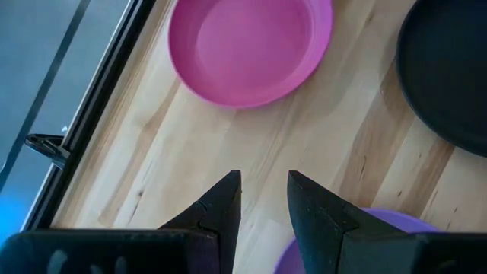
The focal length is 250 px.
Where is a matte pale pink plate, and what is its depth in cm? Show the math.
Pixel: (247, 44)
Edges: (170, 54), (323, 54)
Apparent size = 323 - 170 = 153 px
True size ≈ 18.1 cm
Depth = focal length · true size / apparent size = 250 · 18.1 / 153 = 29.6 cm
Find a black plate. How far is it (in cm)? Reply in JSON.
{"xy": [442, 42], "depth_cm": 24.8}
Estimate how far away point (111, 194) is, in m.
0.34
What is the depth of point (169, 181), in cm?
31.6
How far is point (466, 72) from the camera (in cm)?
24.1
